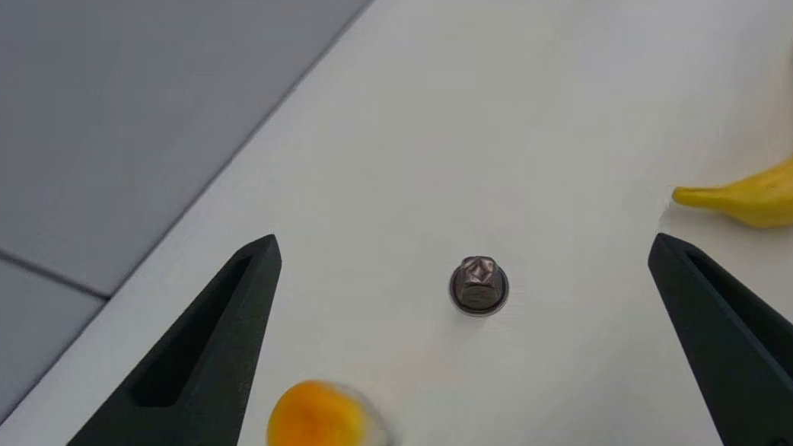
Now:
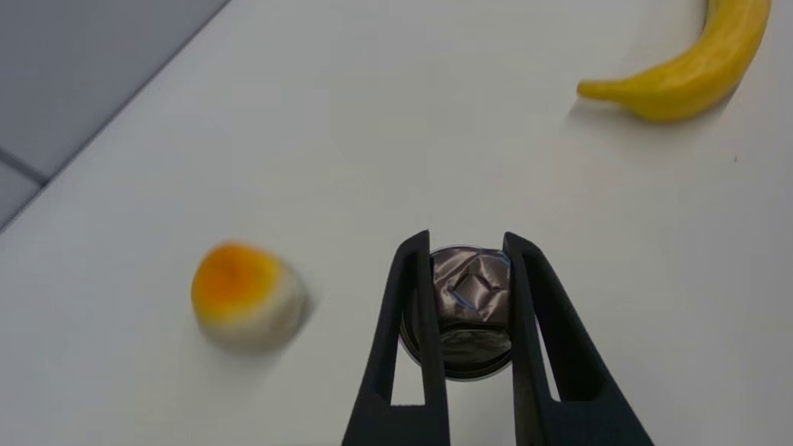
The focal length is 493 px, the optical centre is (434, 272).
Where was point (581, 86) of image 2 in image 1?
[676, 193]
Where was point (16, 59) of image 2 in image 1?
[83, 191]
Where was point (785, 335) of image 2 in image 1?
out of view
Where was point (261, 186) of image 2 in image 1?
[329, 303]
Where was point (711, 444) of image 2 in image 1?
out of view
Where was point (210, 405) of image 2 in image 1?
out of view
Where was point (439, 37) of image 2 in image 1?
[511, 133]
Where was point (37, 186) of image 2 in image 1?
[100, 303]
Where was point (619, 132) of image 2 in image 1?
[717, 239]
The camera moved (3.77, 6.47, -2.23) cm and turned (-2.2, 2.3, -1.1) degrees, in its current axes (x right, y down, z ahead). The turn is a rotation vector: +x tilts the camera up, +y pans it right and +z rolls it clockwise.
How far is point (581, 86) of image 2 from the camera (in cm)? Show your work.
Same point in image 1: (676, 193)
Lens distortion: small
With the camera's turn undone = (676, 193) rotated by (2.2, -2.3, 1.1) degrees = (655, 180)
Disparity in y = 180 - 86 = 94 px
Pixels from centre = 180 - 272 = -92 px
Depth = (focal length · move down - pixels from centre · move ahead) / disparity = (493 · 6.47 - (-92) · (-2.23)) / 94 = (3189.71 - 205.16) / 94 = 2984.55 / 94 = 31.8 cm
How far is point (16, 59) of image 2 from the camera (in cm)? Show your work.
Same point in image 1: (83, 191)
Lens distortion: small
With the camera's turn undone = (83, 191) rotated by (2.2, -2.3, 1.1) degrees = (51, 161)
Disparity in y = 161 - 59 = 102 px
Pixels from centre = 161 - 272 = -111 px
Depth = (focal length · move down - pixels from centre · move ahead) / disparity = (493 · 6.47 - (-111) · (-2.23)) / 102 = (3189.71 - 247.53) / 102 = 2942.18 / 102 = 28.8 cm
